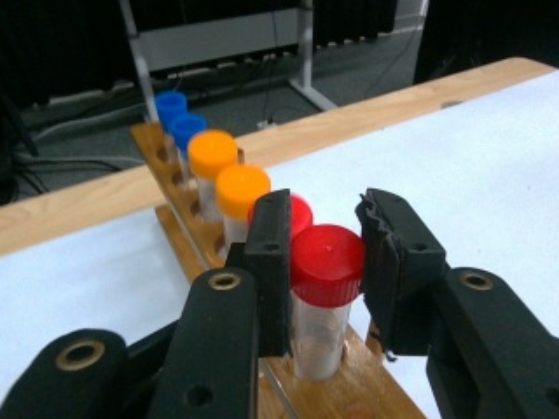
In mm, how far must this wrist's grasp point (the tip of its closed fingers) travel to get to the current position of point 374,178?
252

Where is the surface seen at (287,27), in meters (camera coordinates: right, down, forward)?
(0.036, -0.819, 1.698)

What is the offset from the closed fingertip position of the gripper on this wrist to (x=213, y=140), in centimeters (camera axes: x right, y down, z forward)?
(-4.1, -3.6, 4.7)

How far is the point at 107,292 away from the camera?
0.260 m

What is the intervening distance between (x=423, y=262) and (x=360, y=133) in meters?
0.396

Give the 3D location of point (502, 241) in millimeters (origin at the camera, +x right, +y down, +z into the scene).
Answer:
(173, 25, 287)

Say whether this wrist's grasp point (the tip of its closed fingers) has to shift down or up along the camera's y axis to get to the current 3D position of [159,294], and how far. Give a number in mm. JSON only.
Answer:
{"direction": "down", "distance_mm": 49}

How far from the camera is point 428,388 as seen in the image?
20.5cm

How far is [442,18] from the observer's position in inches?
53.55

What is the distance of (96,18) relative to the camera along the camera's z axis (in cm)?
174.2

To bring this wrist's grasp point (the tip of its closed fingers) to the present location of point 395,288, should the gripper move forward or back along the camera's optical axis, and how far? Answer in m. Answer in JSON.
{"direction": "back", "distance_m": 0.038}

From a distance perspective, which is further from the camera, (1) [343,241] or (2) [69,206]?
(2) [69,206]

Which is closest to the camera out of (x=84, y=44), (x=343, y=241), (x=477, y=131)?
(x=343, y=241)

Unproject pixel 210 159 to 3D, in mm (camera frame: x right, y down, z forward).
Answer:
(-27, -20, 152)

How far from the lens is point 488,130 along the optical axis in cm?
41.2

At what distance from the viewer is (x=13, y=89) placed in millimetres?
1728

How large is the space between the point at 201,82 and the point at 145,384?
6.856 feet

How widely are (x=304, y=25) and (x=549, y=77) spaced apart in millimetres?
1334

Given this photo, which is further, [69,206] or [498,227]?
[69,206]

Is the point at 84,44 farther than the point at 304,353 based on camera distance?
Yes

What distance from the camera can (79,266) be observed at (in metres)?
0.279

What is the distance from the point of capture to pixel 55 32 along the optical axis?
1692mm

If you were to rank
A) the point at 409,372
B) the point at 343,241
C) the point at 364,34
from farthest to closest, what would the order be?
the point at 364,34
the point at 409,372
the point at 343,241

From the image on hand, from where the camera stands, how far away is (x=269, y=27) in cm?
165.8

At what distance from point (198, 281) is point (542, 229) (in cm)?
32.0

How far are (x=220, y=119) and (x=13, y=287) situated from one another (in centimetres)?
151.8

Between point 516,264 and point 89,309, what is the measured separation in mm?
297
